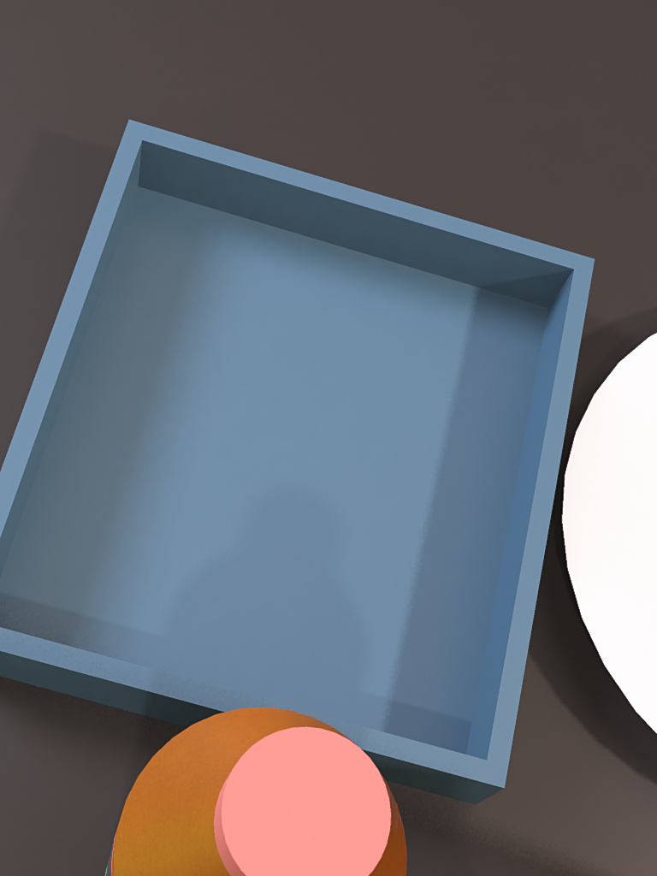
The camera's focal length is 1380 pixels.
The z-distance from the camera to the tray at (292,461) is 471 mm.
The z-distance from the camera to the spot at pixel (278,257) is 502 mm.
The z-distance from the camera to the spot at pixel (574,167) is 546 mm.
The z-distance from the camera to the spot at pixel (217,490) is 462 mm.
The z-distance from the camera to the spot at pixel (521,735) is 450 mm.
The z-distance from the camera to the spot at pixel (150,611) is 441 mm.
